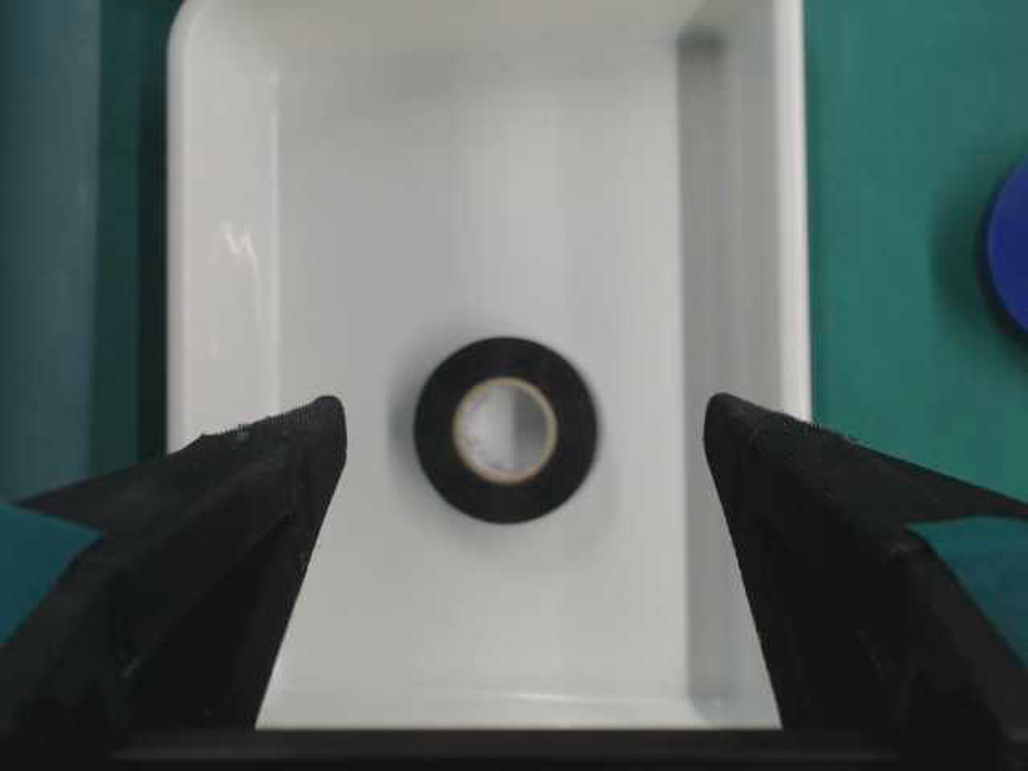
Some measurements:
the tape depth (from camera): 375 millimetres
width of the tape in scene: 65 millimetres
